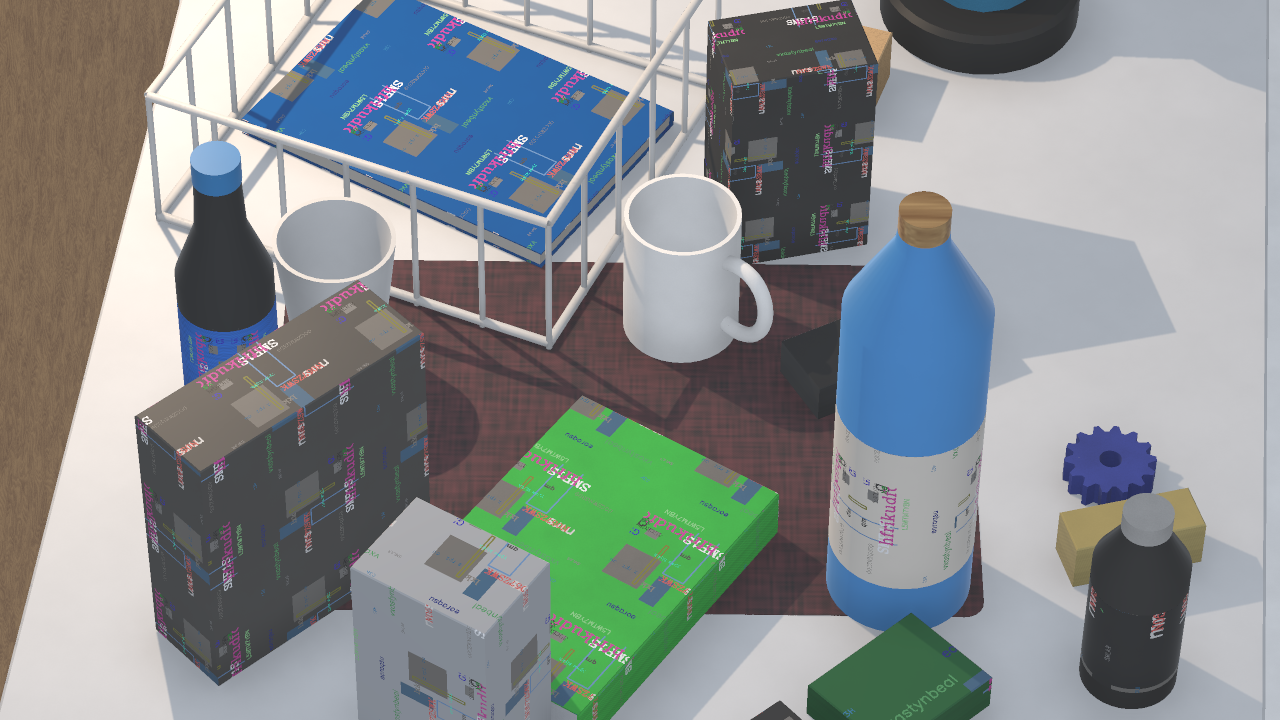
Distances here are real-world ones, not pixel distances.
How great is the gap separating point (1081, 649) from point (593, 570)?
295 mm

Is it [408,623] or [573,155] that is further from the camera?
[573,155]

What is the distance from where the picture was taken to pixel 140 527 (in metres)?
2.817

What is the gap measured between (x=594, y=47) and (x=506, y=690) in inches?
25.59

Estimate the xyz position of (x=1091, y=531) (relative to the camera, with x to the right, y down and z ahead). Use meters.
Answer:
(0.273, 0.104, 2.775)

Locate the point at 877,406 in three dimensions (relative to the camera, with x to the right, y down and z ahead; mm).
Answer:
(136, 27, 2630)

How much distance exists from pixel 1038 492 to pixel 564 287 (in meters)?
0.345

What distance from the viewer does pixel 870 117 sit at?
9.559 feet

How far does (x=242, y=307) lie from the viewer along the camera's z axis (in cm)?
276.2

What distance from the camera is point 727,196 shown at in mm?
2892

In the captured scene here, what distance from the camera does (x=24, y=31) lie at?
3.022 metres

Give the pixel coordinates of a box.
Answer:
[902, 680]

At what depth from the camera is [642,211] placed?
114.44 inches

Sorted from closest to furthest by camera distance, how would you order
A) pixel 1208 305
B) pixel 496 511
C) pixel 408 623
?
1. pixel 408 623
2. pixel 496 511
3. pixel 1208 305

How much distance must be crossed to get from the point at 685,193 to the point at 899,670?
0.375 m

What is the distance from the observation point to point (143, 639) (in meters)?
2.754

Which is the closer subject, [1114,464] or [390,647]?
[390,647]

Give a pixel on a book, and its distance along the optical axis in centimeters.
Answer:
(623, 546), 276.3 centimeters

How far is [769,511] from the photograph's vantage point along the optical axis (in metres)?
2.792
